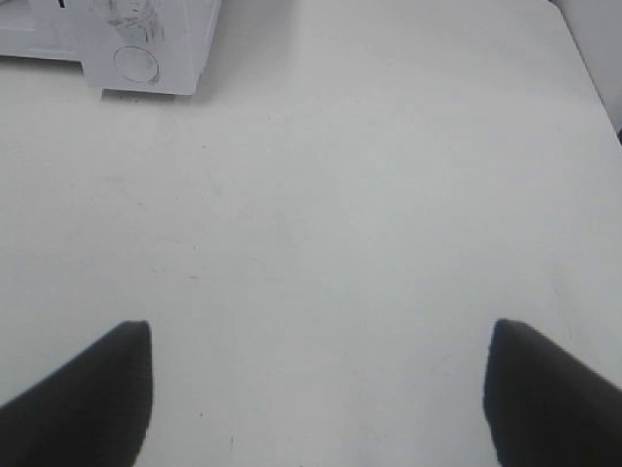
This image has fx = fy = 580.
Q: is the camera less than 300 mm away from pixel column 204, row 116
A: no
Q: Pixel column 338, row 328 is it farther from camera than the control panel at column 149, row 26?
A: no
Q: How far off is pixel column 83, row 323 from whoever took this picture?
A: The camera is 385 mm from pixel column 83, row 323.
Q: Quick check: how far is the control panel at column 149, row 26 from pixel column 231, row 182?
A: It's about 137 mm.
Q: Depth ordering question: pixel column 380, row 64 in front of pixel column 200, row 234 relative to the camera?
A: no
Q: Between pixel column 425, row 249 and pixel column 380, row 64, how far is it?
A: It comes to 232 mm.
